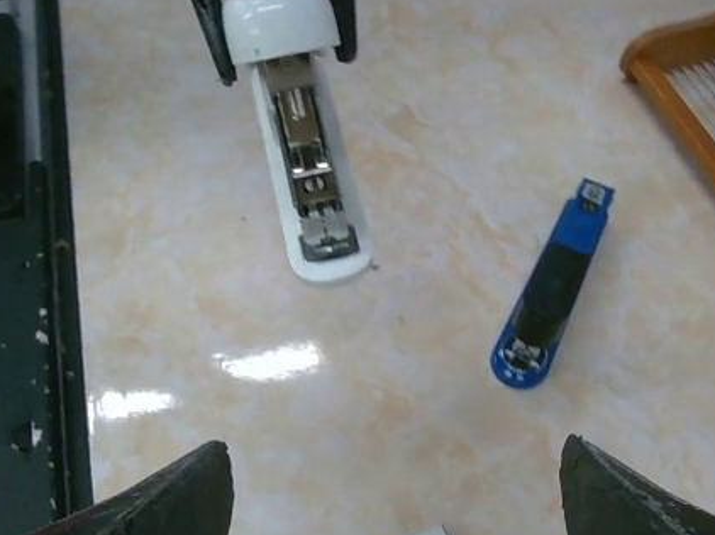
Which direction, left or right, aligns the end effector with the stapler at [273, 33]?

left

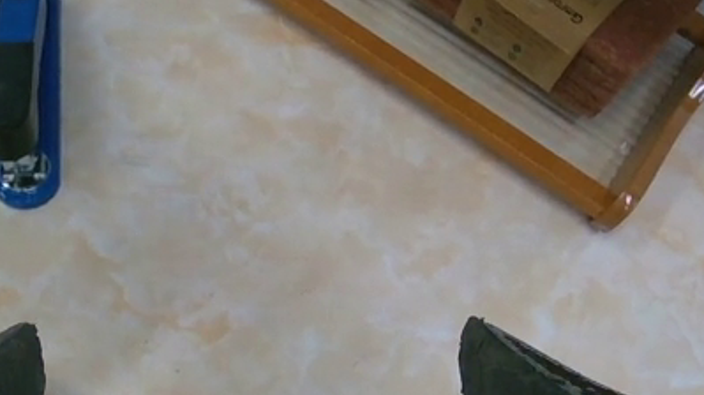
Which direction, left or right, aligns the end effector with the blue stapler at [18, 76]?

left

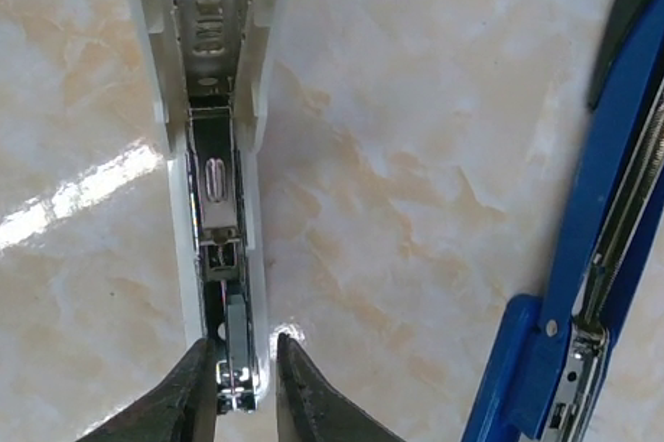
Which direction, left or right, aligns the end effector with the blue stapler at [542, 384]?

right

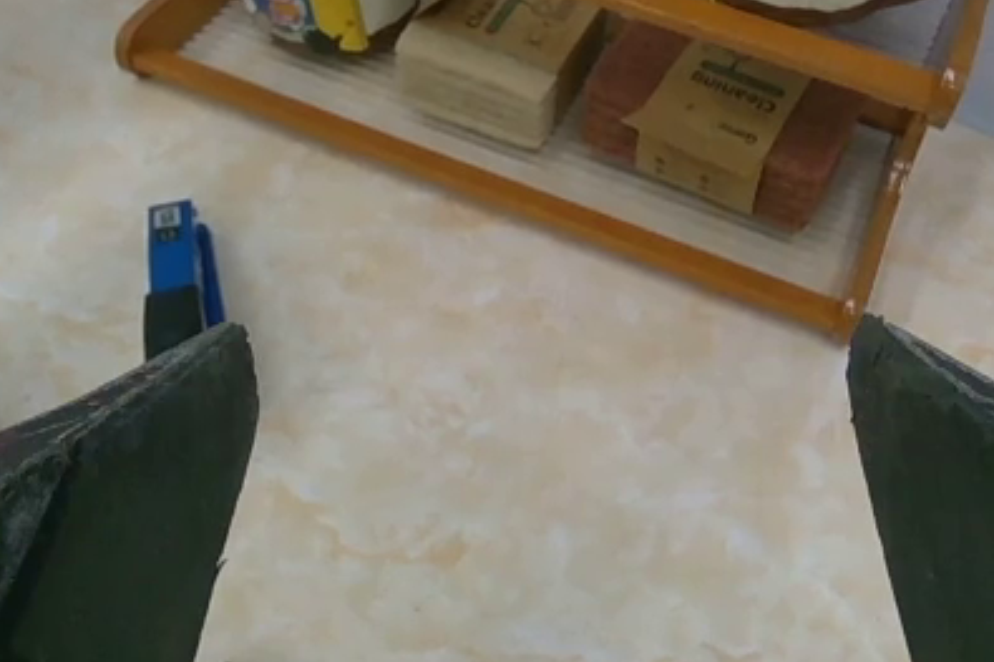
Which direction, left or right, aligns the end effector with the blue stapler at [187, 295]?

left

